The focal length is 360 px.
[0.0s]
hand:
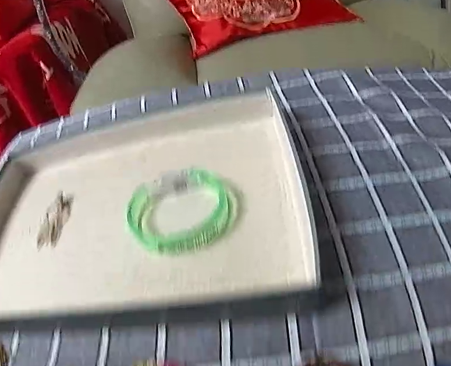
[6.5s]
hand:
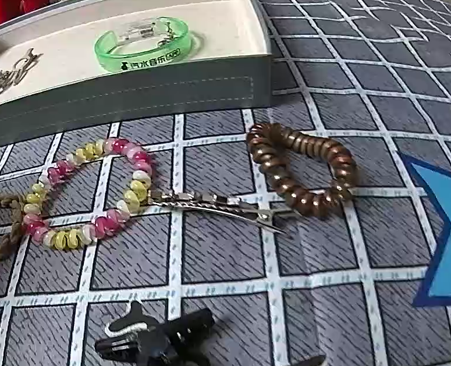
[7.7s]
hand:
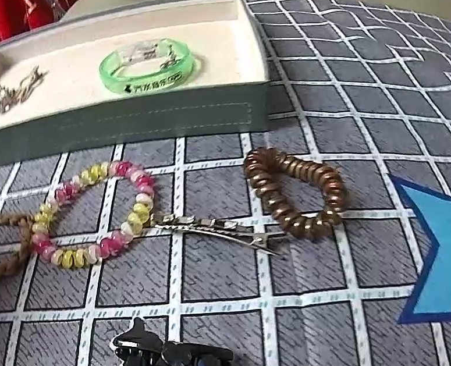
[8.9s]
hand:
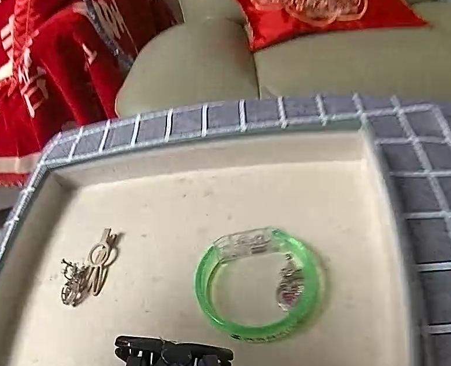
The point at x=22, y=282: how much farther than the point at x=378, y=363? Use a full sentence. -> The offset in depth of the point at x=22, y=282 relative to the point at x=378, y=363 is 91 millimeters.
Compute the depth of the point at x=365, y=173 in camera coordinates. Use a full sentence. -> The point at x=365, y=173 has a depth from the camera of 266 millimeters.
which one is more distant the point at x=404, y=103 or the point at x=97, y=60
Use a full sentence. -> Depth comparison of the point at x=404, y=103 and the point at x=97, y=60: the farther is the point at x=97, y=60.
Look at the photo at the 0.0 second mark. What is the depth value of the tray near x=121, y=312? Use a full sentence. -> From the lens, the tray near x=121, y=312 is about 185 millimeters away.
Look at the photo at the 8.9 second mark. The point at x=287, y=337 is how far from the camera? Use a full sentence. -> The camera sees the point at x=287, y=337 at a depth of 191 millimeters.
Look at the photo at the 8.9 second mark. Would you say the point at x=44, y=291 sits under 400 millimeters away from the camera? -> Yes.
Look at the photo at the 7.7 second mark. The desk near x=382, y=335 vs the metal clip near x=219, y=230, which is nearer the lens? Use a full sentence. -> Weighing the desk near x=382, y=335 against the metal clip near x=219, y=230 for camera distance, the nearer is the desk.
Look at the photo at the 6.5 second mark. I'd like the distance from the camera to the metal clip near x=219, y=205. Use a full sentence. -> Looking through the camera, the metal clip near x=219, y=205 is about 149 millimeters away.
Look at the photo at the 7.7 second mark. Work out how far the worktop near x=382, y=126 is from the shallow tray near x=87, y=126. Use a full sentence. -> The 3D distance between the worktop near x=382, y=126 and the shallow tray near x=87, y=126 comes to 191 millimeters.
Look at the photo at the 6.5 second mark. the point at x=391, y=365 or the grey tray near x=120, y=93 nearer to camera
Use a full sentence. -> Comparing the point at x=391, y=365 with the grey tray near x=120, y=93, the nearer to the camera is the point at x=391, y=365.
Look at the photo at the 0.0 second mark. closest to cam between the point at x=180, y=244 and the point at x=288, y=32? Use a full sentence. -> Of the two, the point at x=180, y=244 and the point at x=288, y=32, the one nearest the camera is the point at x=180, y=244.
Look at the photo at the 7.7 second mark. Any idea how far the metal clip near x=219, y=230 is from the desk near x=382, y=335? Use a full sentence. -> The actual distance between the metal clip near x=219, y=230 and the desk near x=382, y=335 is close to 87 millimeters.
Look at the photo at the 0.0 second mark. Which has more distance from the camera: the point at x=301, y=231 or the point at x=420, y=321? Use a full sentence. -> Comparing the point at x=420, y=321 with the point at x=301, y=231, the object at greater depth is the point at x=301, y=231.
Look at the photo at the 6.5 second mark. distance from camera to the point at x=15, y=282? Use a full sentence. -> In camera coordinates, the point at x=15, y=282 has a depth of 142 millimeters.
